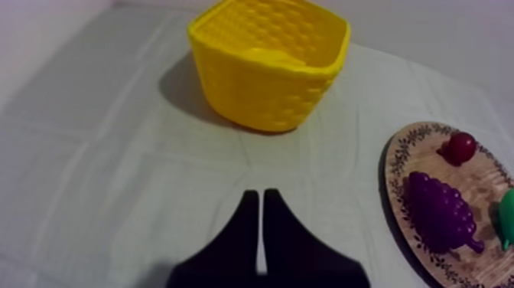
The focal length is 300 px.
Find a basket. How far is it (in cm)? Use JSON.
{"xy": [268, 83], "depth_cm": 31.1}
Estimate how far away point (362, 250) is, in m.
0.292
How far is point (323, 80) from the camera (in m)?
0.317
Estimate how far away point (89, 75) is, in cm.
42.4
